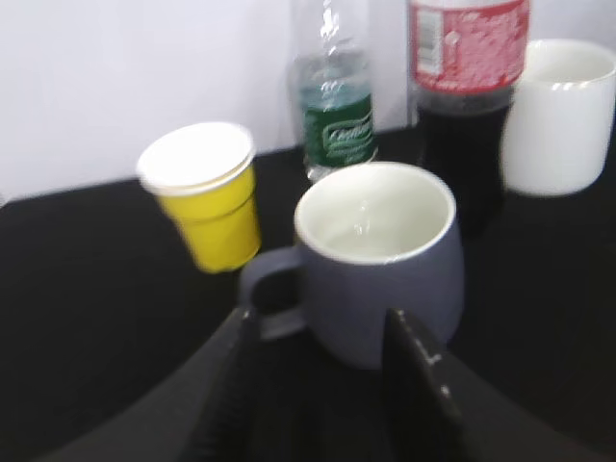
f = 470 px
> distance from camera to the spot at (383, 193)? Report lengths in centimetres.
24.9 cm
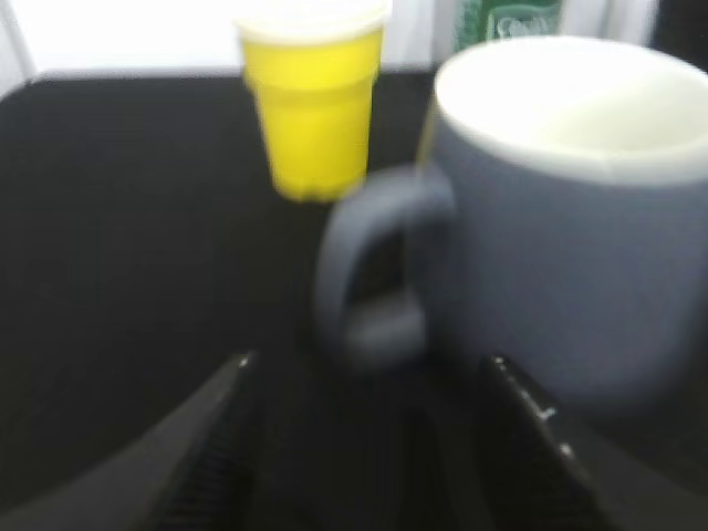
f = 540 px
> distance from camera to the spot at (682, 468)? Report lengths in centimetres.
14.1 cm
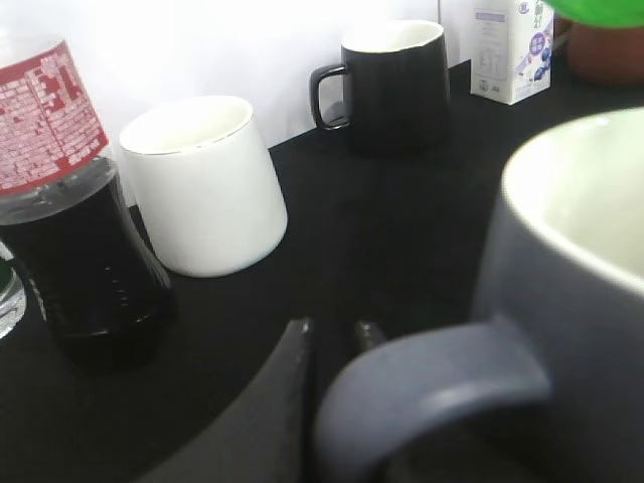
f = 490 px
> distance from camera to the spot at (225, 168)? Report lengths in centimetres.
27.3 cm
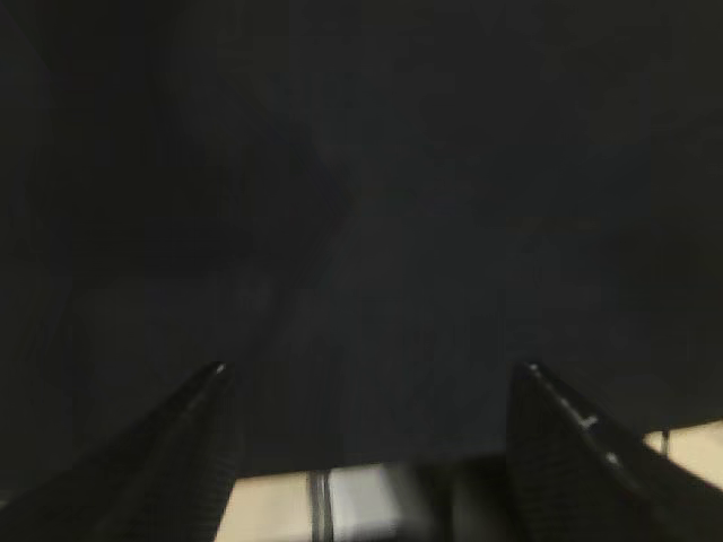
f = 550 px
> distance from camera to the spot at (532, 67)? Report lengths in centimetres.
23.9 cm
